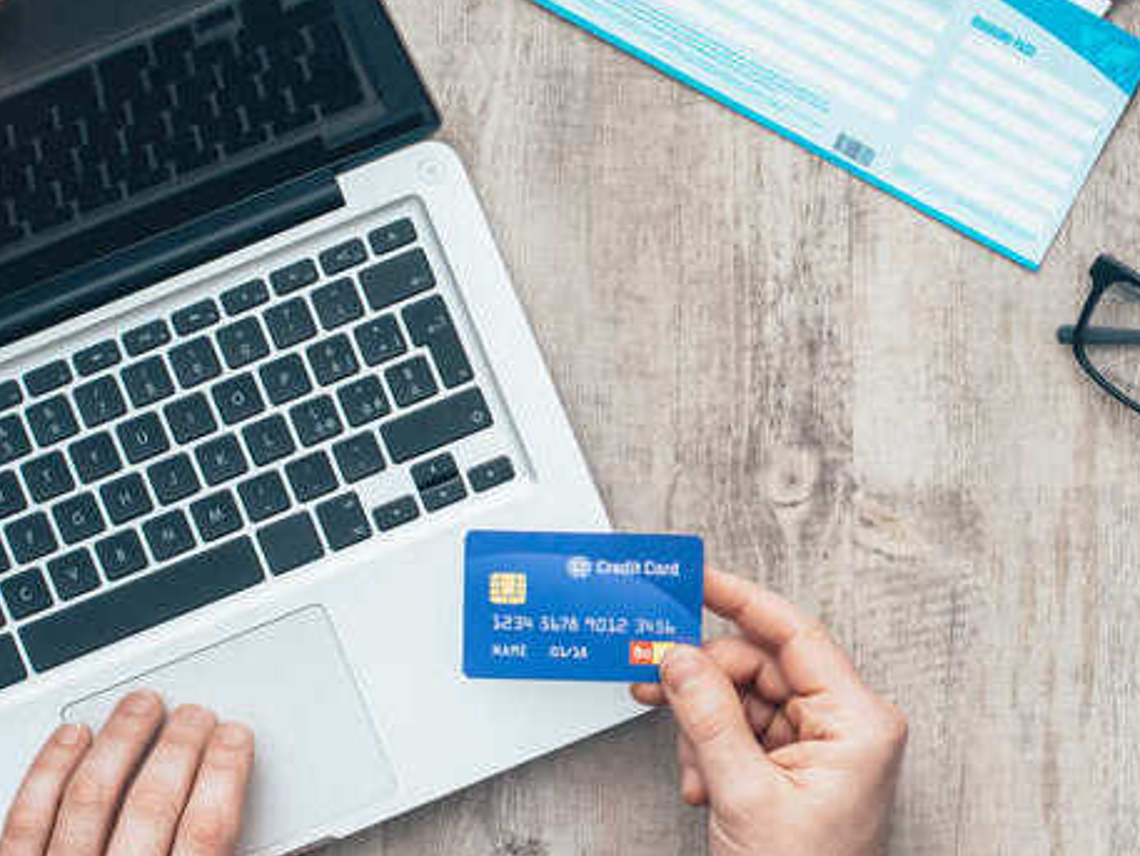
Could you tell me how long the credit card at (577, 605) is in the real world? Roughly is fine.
approx. 9 cm

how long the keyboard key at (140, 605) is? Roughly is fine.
approx. 9 cm

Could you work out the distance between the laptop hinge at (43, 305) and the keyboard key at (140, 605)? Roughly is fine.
approx. 12 cm

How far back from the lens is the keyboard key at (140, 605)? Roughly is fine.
approx. 88 cm

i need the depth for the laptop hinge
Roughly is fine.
approx. 88 cm

